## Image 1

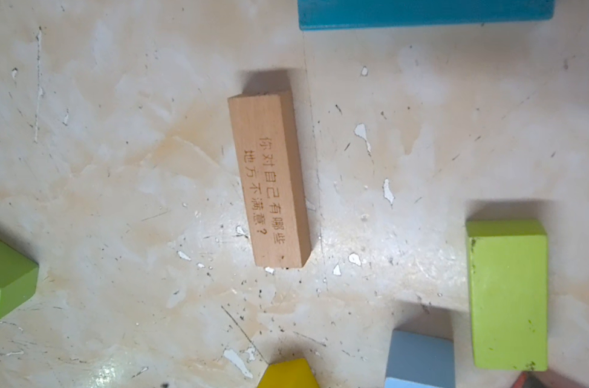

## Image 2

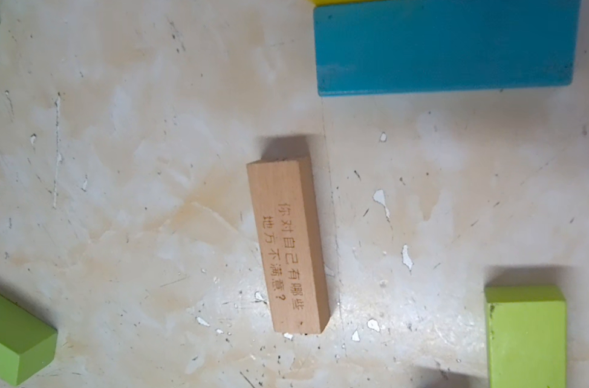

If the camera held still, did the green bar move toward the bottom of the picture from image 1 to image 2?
yes

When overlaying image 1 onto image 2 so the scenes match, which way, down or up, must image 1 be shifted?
down

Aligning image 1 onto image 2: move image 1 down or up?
down

